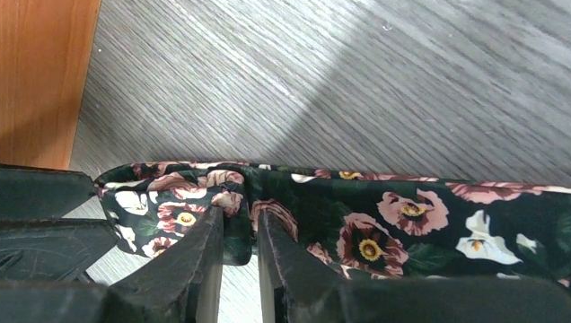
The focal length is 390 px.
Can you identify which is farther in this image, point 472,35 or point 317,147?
point 317,147

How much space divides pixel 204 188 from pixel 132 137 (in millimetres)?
63

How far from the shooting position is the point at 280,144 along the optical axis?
0.137 metres

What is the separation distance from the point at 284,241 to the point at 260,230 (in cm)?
2.0

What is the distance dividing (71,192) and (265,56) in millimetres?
128

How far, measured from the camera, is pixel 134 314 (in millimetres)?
40

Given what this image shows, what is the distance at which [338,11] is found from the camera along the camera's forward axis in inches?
4.32

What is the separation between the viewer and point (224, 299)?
191 mm

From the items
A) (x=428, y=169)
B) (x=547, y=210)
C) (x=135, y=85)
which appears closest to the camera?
(x=547, y=210)

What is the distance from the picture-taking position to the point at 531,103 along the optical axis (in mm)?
96

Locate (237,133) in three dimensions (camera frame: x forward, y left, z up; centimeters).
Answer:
(14.6, 1.8, 1.1)

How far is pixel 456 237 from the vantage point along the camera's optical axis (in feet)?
0.342

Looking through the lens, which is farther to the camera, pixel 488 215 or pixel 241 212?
pixel 241 212

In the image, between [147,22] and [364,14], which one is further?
[147,22]

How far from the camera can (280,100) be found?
131 millimetres

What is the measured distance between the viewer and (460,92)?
0.102m

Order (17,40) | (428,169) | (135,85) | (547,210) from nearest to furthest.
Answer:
(547,210) < (428,169) < (17,40) < (135,85)

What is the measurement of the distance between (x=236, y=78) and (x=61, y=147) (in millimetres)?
130

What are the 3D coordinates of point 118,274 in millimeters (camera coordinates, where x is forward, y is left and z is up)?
(246, 111, -75)

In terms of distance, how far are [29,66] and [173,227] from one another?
0.294ft

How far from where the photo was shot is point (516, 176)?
10.3 cm

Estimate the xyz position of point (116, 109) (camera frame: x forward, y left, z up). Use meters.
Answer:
(0.179, 0.081, 0.025)

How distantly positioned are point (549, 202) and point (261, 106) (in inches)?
3.34
